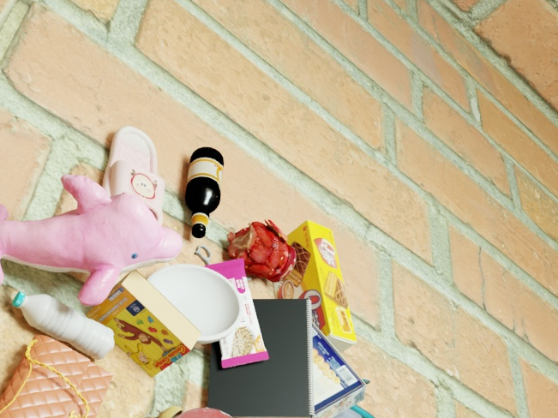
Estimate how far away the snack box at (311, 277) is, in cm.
132.9
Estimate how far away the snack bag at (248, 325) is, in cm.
118.9
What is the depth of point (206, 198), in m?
1.276
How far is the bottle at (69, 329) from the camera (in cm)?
100.0
